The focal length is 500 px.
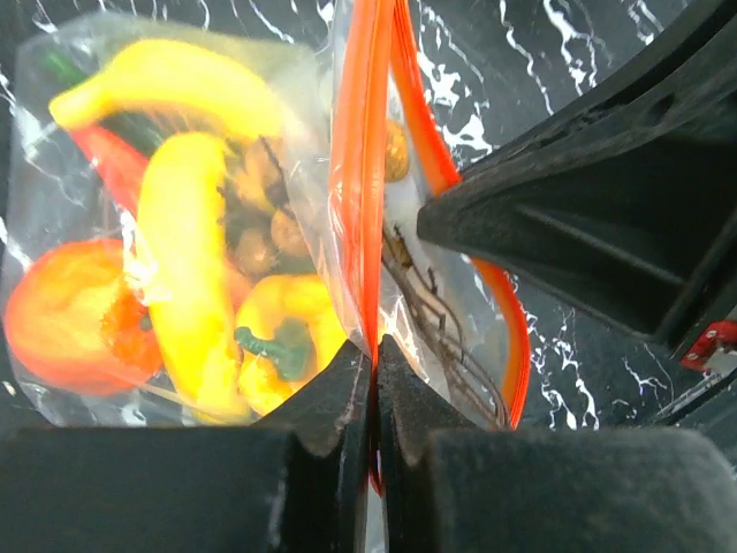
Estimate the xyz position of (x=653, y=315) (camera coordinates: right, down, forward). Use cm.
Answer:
(7.7, 1.0, 13.1)

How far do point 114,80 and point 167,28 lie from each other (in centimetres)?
6.1

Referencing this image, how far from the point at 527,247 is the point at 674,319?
4.3 centimetres

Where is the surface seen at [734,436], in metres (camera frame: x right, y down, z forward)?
(0.284, 0.124, 0.374)

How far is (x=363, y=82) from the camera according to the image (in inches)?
4.84

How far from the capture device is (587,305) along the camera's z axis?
0.466 feet

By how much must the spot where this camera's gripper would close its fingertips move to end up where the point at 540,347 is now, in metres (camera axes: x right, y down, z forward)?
(0.114, 0.027, 0.181)

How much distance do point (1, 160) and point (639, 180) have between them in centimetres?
29.1

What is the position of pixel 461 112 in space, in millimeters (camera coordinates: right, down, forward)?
(59, -103, 312)

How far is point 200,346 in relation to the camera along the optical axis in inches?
8.51

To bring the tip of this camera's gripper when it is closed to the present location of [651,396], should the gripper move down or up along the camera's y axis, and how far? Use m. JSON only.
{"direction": "down", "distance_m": 0.067}

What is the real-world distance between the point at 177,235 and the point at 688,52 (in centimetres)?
19.6

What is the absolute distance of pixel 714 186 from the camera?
0.109m

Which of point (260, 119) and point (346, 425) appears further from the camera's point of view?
point (260, 119)

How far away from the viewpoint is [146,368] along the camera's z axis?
22.2cm

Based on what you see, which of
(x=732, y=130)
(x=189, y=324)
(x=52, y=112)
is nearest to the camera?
(x=732, y=130)

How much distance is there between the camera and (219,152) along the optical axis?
0.754 feet

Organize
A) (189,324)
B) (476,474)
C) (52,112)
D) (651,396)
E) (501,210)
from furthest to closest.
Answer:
(651,396) > (52,112) > (189,324) > (501,210) > (476,474)

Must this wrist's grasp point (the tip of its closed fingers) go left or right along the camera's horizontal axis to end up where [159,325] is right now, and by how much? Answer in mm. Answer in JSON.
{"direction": "left", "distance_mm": 93}

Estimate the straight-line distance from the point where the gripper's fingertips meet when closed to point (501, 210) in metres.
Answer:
0.054

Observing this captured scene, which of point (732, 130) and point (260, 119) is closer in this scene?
point (732, 130)

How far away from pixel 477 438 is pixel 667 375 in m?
0.390

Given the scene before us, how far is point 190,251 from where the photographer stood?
0.222 metres

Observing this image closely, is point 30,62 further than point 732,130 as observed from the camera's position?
Yes

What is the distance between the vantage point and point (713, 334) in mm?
120

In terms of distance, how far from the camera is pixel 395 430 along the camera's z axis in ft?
0.252

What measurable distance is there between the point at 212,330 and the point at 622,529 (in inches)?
8.08
